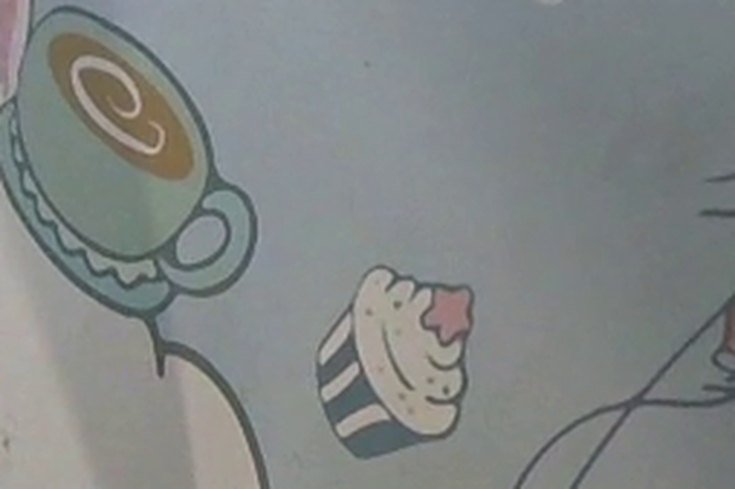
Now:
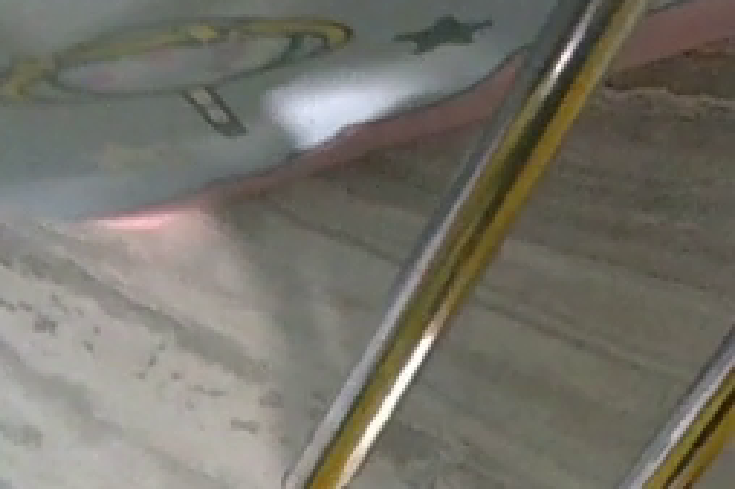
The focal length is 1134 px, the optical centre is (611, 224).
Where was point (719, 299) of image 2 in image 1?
out of view
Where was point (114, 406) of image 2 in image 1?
out of view
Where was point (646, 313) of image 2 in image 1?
out of view
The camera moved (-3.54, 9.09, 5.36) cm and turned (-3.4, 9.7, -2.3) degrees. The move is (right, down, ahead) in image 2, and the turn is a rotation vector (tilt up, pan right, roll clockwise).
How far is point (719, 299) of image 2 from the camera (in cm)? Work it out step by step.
Same point in image 1: out of view, so can't triangulate
Estimated depth ≈ 10.0 cm
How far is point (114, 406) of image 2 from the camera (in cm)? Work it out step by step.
Same point in image 1: out of view, so can't triangulate
Estimated depth ≈ 11.9 cm
